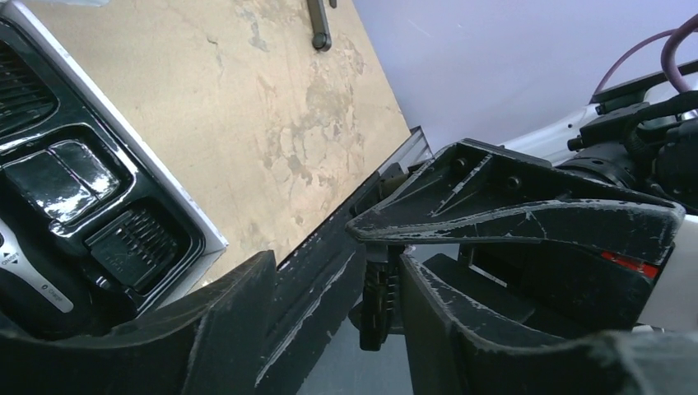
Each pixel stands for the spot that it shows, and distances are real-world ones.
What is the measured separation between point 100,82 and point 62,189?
0.129 meters

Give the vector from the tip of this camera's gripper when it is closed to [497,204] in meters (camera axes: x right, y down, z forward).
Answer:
(0.073, -0.022, 0.013)

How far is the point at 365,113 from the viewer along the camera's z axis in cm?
65.6

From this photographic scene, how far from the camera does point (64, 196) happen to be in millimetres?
213

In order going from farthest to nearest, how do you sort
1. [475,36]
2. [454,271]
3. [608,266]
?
[475,36], [454,271], [608,266]

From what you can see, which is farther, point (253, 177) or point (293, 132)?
point (293, 132)

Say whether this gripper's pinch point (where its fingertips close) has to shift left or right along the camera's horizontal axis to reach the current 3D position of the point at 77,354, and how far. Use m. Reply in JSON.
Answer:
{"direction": "left", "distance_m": 0.025}

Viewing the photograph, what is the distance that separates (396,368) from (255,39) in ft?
1.616

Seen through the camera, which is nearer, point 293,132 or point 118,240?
point 118,240

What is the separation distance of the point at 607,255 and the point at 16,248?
298mm

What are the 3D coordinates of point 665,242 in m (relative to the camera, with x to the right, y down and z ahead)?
(0.114, 0.015, 0.128)

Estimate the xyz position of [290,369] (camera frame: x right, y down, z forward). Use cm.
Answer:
(-6.7, 17.7, 36.8)

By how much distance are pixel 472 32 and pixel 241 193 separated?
22.67 inches

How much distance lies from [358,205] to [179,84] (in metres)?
0.295

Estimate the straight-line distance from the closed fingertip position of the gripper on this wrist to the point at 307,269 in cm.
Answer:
29.4

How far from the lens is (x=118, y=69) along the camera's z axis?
0.309 metres

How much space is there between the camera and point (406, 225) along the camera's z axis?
0.501 ft

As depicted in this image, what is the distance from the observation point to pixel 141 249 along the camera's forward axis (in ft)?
0.800

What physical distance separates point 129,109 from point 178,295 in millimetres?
176

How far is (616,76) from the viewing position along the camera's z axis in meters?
0.635

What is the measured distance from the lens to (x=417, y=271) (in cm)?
11.5

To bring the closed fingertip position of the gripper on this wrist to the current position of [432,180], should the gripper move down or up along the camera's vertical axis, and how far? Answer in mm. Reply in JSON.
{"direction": "up", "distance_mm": 34}

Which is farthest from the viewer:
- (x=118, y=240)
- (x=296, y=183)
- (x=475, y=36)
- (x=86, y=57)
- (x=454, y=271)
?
(x=475, y=36)

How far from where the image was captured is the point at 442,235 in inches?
5.82

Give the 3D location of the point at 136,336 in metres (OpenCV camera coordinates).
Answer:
(-0.039, 0.024, 0.063)

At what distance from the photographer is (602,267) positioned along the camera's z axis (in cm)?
15.7

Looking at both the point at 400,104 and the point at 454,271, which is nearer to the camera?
the point at 454,271
